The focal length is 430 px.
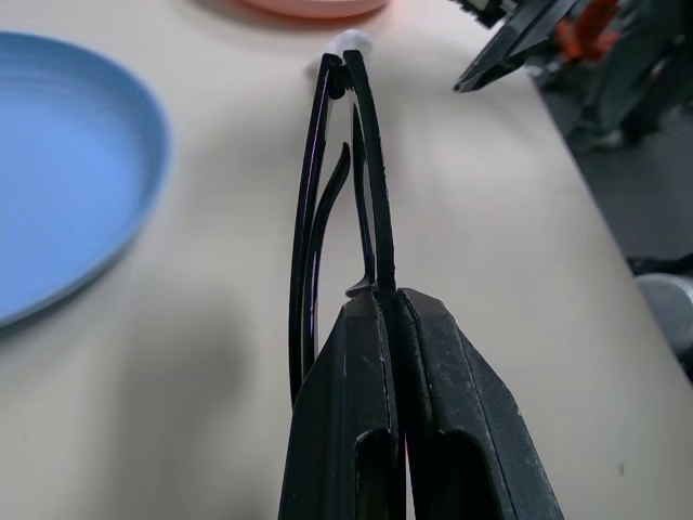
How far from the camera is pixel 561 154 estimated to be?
0.31 meters

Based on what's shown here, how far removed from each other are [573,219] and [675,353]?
0.318 feet

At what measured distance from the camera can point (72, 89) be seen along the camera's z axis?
243 millimetres

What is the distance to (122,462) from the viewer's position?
0.16 metres

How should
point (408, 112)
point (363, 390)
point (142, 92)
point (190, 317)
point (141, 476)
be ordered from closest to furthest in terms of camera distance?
point (363, 390) < point (141, 476) < point (190, 317) < point (142, 92) < point (408, 112)

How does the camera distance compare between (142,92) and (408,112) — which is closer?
(142,92)

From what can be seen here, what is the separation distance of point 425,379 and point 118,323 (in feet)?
0.53

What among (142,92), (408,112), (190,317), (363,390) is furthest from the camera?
(408,112)

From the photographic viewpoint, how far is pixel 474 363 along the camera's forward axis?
0.07 m

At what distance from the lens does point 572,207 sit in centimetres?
28.5

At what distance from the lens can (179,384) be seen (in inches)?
6.90

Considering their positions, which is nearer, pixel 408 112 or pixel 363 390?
pixel 363 390

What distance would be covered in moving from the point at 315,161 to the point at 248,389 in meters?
0.11

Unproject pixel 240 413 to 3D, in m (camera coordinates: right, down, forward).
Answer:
(-0.043, 0.061, 0.173)

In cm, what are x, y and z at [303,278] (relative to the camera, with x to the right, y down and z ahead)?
(-1.1, 0.4, 11.2)

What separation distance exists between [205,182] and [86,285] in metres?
0.08

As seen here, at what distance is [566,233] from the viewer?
27.0 cm

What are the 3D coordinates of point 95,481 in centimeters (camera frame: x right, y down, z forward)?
(-9.1, 7.9, 15.2)

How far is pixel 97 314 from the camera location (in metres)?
0.18

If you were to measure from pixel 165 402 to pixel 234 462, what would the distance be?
37 millimetres

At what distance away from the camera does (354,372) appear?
0.07 meters

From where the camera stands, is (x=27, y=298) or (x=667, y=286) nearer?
(x=27, y=298)

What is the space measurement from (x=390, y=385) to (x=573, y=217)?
262 millimetres
